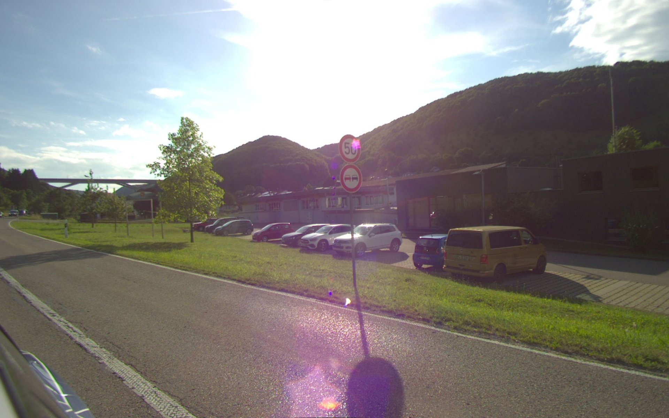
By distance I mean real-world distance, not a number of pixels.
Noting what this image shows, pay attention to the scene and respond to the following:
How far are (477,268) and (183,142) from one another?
18.5 meters

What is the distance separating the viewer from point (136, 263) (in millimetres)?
10072

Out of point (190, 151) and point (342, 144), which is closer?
point (342, 144)

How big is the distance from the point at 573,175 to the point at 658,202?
4246 millimetres

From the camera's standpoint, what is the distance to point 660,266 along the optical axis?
1455cm

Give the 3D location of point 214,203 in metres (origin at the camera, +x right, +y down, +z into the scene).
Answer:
(-7.44, -0.24, 22.61)

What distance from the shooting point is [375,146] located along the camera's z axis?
7139 mm

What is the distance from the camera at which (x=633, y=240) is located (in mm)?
17686

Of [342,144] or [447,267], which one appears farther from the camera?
[447,267]

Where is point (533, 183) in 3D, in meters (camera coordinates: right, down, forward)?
(16.04, -1.87, 27.23)

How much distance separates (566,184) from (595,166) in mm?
1814

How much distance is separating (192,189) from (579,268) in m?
22.0

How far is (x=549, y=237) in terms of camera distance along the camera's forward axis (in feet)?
75.3

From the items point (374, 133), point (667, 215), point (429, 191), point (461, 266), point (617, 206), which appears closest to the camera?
point (374, 133)

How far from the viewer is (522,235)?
13.3 m

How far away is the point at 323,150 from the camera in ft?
23.7

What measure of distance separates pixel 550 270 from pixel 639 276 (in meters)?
2.82

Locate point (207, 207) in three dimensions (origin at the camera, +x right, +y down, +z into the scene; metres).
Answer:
(-7.79, -0.04, 22.28)

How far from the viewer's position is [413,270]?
47.2 ft

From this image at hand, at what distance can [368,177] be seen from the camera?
287 inches

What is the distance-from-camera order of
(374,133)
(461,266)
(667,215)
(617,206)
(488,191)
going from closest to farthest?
(374,133) → (461,266) → (667,215) → (617,206) → (488,191)

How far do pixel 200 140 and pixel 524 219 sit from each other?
2124cm
